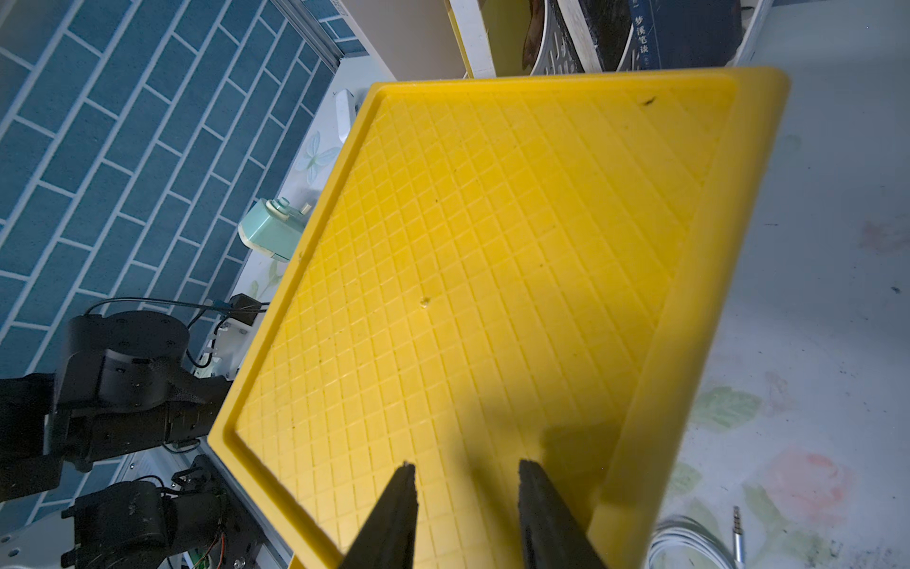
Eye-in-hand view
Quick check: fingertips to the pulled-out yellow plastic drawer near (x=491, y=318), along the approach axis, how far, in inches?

around 1.5in

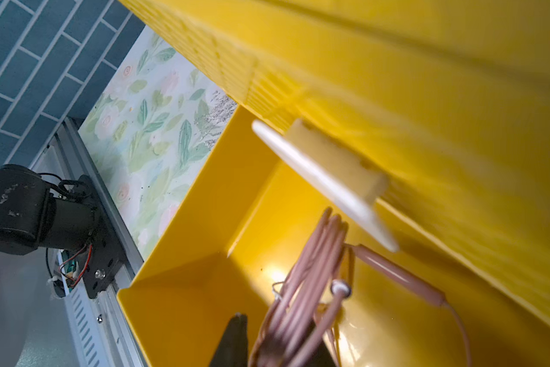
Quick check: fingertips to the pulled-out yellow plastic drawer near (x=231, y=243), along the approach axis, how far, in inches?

around 4.2in

